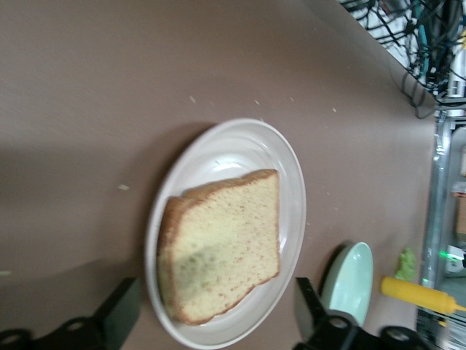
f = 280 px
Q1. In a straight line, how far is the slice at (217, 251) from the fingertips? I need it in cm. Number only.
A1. 8.0

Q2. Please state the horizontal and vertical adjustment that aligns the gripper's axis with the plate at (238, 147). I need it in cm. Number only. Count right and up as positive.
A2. [1.3, 8.2]

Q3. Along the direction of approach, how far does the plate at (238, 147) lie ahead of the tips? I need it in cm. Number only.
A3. 10.1

